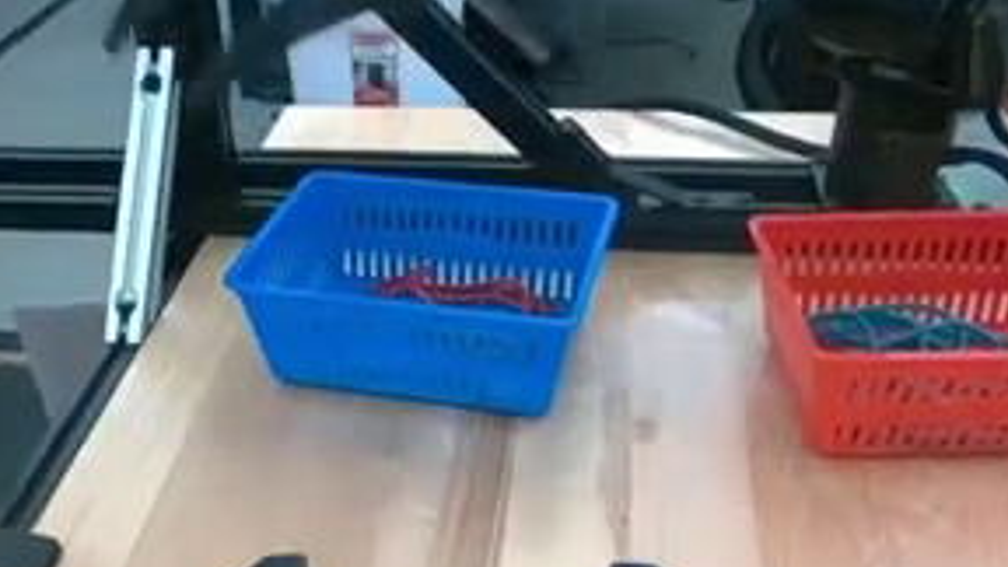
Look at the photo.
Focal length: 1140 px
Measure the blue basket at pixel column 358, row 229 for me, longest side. 16.8 cm
